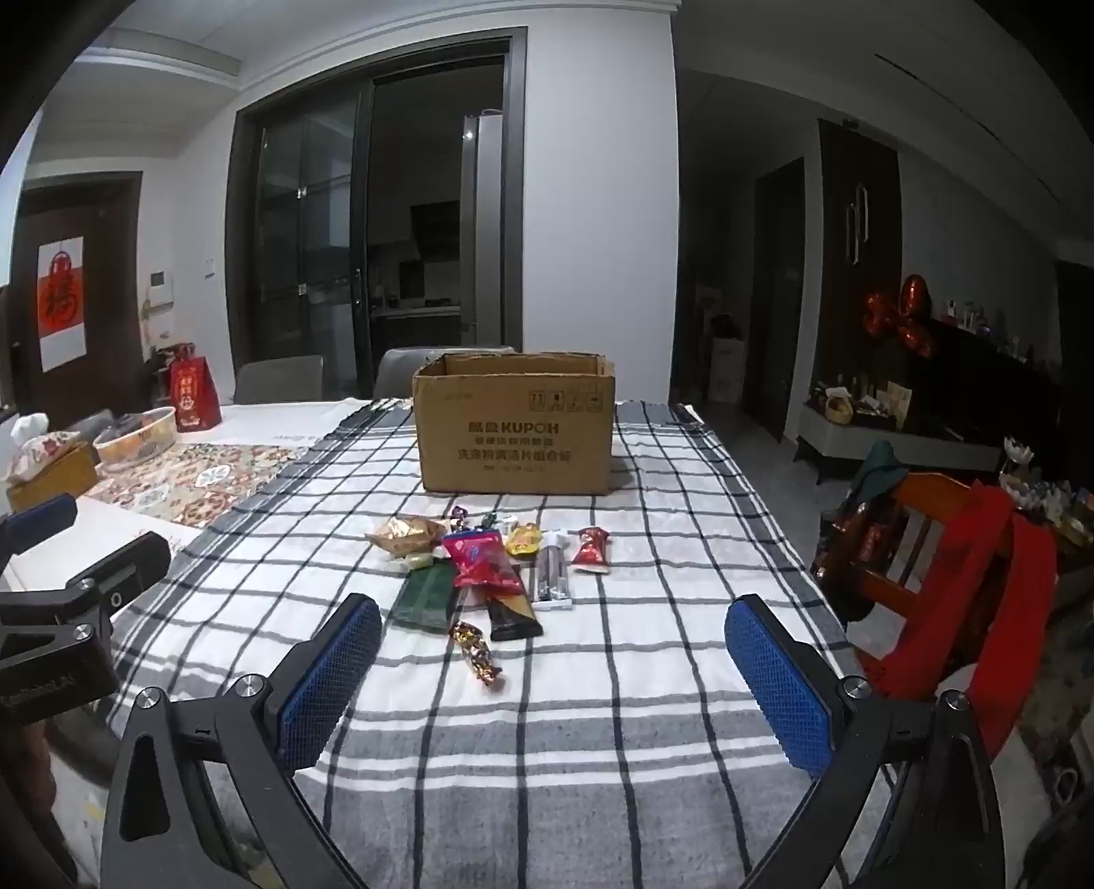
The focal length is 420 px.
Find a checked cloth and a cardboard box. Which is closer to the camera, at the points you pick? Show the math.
Checked cloth: at (624, 758), depth ~ 21.3 cm
Cardboard box: at (503, 424), depth ~ 47.6 cm
Compare the depths: 21.3 < 47.6
Closer: checked cloth
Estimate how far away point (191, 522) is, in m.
0.426
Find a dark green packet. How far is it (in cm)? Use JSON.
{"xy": [427, 597], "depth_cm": 33.4}
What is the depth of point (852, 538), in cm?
50.4
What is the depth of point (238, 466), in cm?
59.6
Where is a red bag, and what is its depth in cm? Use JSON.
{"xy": [195, 399], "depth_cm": 75.9}
